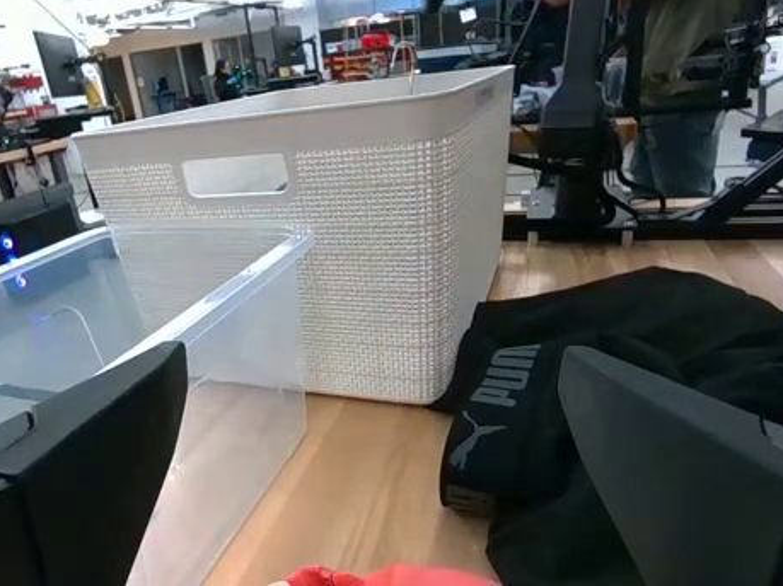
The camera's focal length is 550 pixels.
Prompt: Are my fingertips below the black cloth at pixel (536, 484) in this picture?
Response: No.

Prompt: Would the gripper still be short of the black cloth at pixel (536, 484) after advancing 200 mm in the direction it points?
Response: No.

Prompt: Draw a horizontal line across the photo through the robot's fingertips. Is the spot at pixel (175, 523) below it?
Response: Yes.

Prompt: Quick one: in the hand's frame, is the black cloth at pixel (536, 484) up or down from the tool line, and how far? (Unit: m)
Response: Down by 0.125 m.

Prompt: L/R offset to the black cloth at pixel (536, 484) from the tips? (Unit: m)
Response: Right by 0.090 m.

